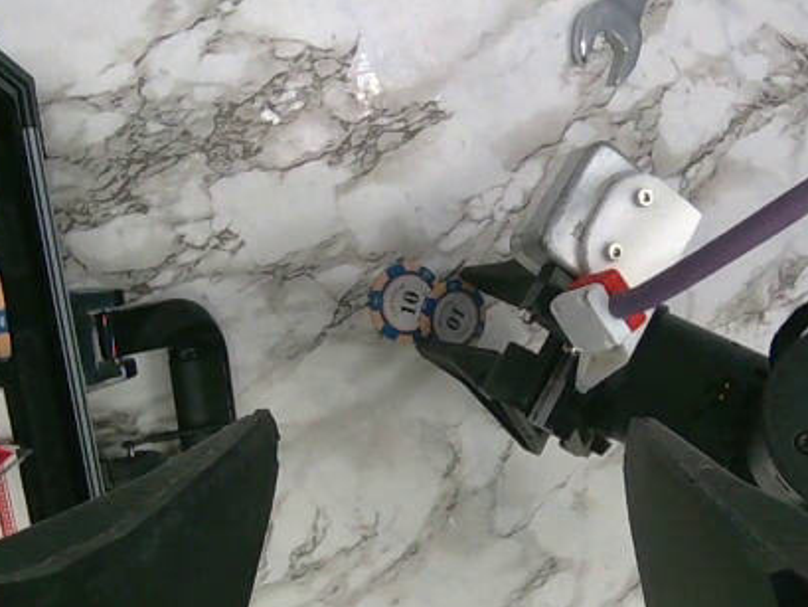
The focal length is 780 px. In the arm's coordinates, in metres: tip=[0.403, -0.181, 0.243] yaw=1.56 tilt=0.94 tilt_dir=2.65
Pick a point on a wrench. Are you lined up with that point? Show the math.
Wrench: at (611, 18)
Going straight down, the gripper lands at: (206, 351)
Error right in the image ≈ 0.221 m
Error up in the image ≈ 0.172 m
Image right, in the arm's axes = (cos(yaw), sin(yaw)) = (cos(1.56), sin(1.56)) = (0.011, 1.000)
Image up, in the arm's axes = (-sin(yaw), cos(yaw)) = (-1.000, 0.011)
Move = error right · image right + error up · image up = 0.221 · (0.011, 1.000) + 0.172 · (-1.000, 0.011) = (-0.170, 0.223) m
Target = tip + move = (0.403, -0.181) + (-0.170, 0.223) = (0.233, 0.042) m
Length of the move = √((-0.170)² + 0.223²) = 0.280 m
Lined up (within 0.02 m)? 0.280 ≥ 0.02, so no
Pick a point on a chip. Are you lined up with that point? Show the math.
Chip: at (402, 289)
Going straight down, the gripper lands at: (206, 351)
Error right in the image ≈ 0.098 m
Error up in the image ≈ 0.024 m
Image right, in the arm's axes = (cos(yaw), sin(yaw)) = (cos(1.56), sin(1.56)) = (0.011, 1.000)
Image up, in the arm's axes = (-sin(yaw), cos(yaw)) = (-1.000, 0.011)
Move = error right · image right + error up · image up = 0.098 · (0.011, 1.000) + 0.024 · (-1.000, 0.011) = (-0.023, 0.098) m
Target = tip + move = (0.403, -0.181) + (-0.023, 0.098) = (0.380, -0.083) m
Length of the move = √((-0.023)² + 0.098²) = 0.101 m
Lined up (within 0.02 m)? 0.101 ≥ 0.02, so no
